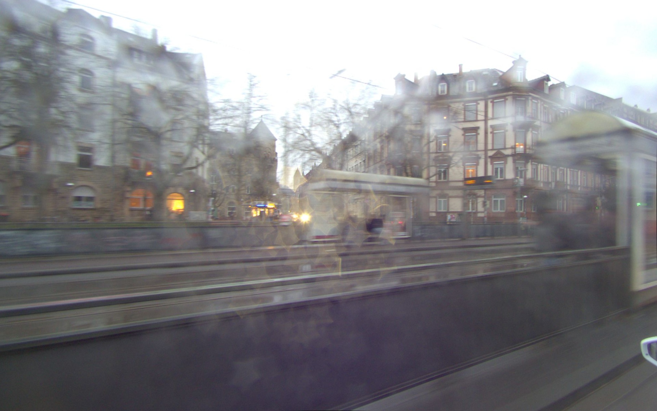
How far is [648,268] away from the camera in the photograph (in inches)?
195

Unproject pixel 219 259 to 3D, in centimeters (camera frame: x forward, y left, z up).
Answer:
(933, 308, -136)

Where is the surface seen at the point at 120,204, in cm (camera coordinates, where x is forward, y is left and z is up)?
(3368, 2104, 32)

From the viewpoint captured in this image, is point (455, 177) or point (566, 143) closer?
point (566, 143)

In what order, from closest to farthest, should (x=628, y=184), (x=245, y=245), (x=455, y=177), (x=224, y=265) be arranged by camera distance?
1. (x=628, y=184)
2. (x=224, y=265)
3. (x=245, y=245)
4. (x=455, y=177)

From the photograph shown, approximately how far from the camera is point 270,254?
1020 centimetres

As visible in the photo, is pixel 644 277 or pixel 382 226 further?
pixel 382 226

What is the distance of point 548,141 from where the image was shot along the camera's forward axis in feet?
18.5

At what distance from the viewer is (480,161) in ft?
137

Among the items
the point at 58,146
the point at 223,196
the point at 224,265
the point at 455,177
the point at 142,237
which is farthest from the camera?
the point at 223,196

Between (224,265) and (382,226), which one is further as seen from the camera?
(382,226)

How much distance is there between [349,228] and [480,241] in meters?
6.88

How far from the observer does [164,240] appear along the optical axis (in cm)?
1030

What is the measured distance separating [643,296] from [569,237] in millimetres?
2213

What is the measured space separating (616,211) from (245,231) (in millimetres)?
9865

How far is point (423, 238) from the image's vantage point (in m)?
15.8

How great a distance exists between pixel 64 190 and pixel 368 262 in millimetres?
30437

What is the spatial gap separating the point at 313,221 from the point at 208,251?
414cm

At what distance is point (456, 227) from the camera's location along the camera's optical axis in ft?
58.3

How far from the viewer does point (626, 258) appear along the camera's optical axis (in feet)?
15.7

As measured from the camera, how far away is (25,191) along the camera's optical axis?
94.1 feet

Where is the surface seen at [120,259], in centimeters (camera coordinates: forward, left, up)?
(845, 528, -125)

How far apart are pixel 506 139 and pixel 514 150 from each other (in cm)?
174
